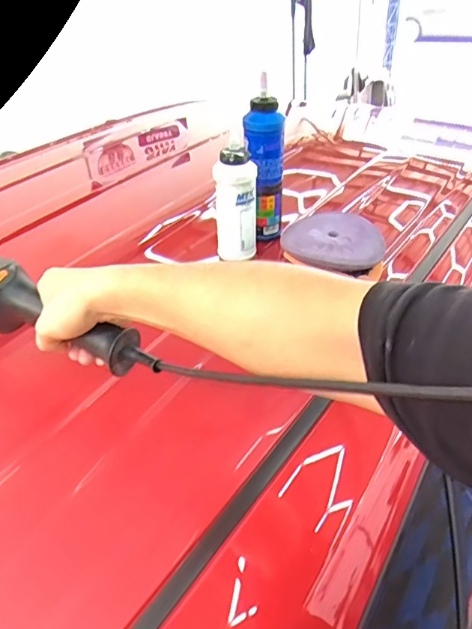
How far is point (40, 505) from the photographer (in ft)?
2.150

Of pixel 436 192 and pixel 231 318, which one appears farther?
pixel 436 192

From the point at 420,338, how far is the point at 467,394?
0.048 m

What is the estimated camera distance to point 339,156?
248.6 cm

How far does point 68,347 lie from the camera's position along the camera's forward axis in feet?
1.632

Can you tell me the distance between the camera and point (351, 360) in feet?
1.024

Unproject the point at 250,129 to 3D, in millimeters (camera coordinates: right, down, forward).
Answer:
(22, -273, 717)

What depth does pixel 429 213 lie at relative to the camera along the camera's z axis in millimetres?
2450

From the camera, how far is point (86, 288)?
0.430 m

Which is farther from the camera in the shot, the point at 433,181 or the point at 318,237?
the point at 433,181

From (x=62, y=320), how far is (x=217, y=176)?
1.123 ft

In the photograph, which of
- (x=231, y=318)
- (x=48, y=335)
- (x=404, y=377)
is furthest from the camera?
(x=48, y=335)

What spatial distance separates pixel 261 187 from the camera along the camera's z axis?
0.742m

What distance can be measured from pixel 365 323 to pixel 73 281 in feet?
0.920

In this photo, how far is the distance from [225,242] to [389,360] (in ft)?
1.669

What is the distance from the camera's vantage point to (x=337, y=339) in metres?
0.312

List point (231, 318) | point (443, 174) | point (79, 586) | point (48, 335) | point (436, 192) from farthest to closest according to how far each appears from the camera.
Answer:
point (436, 192) > point (443, 174) > point (79, 586) > point (48, 335) > point (231, 318)

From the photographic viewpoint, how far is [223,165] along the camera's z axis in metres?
0.672

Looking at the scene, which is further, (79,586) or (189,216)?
(189,216)

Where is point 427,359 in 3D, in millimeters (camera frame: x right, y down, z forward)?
(100, 24, 254)

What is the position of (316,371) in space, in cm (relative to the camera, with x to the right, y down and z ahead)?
(5.4, 3.8, 32.8)

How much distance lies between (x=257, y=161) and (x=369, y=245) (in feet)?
0.675

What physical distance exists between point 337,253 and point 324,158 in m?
2.243
